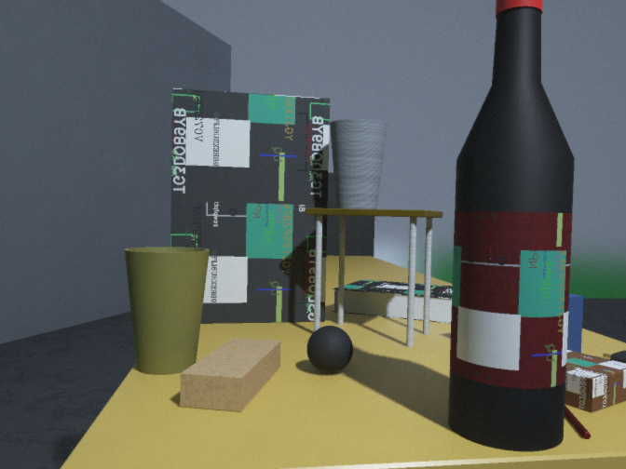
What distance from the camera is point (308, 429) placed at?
36.4cm

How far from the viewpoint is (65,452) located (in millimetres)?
1748

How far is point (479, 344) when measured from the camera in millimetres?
343

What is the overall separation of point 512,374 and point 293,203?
43.2 centimetres

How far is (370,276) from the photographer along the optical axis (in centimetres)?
127.9

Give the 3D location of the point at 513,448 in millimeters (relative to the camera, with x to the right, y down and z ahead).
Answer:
(126, 134, 334)

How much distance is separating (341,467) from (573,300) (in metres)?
0.337

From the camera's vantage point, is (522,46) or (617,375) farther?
(617,375)

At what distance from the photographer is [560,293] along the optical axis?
336 mm

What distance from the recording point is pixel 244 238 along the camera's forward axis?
2.320 ft

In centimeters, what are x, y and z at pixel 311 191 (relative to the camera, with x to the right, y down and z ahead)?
(-0.2, -5.8, 71.9)

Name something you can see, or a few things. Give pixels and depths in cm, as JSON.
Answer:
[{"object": "box", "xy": [251, 200], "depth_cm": 70.7}, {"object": "ball", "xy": [330, 349], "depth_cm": 47.6}, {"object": "cup", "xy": [166, 305], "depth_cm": 47.3}]

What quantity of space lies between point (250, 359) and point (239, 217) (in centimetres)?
29.7

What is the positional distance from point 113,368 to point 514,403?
2.665 m

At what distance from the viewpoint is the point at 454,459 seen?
32.2 cm

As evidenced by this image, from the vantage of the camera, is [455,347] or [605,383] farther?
[605,383]

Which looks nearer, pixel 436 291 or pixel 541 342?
pixel 541 342

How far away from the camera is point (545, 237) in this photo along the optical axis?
32.9cm
